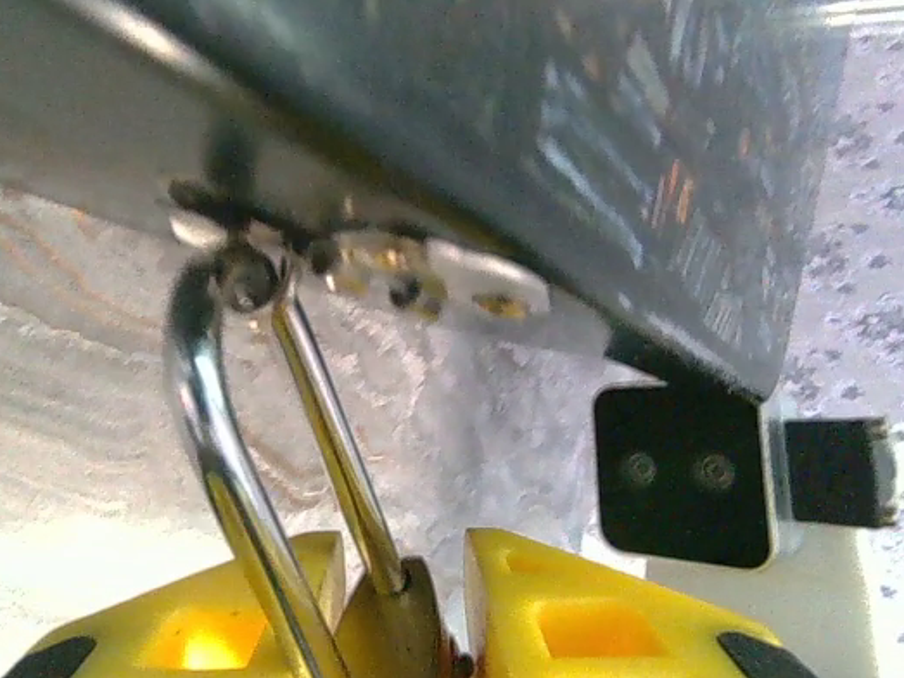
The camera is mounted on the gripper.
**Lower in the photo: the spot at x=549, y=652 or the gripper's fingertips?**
the spot at x=549, y=652

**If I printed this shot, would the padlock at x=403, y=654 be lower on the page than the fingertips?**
yes

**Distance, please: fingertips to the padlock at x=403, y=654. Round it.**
2 centimeters

